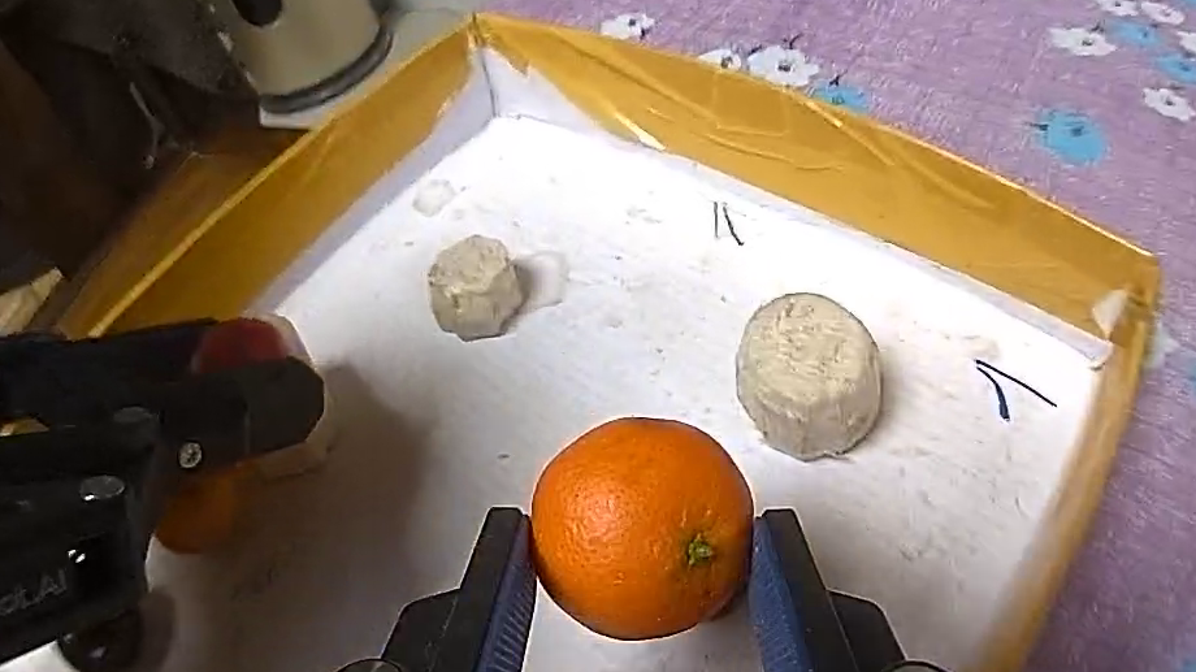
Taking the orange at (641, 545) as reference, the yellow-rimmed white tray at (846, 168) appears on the right side in the photo.
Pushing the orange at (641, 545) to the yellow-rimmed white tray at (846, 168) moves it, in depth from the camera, farther
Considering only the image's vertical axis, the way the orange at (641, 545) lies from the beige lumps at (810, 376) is down.
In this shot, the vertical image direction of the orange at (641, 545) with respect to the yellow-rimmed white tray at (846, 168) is down.
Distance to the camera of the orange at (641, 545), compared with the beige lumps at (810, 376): closer.
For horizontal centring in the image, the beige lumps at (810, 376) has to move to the left.
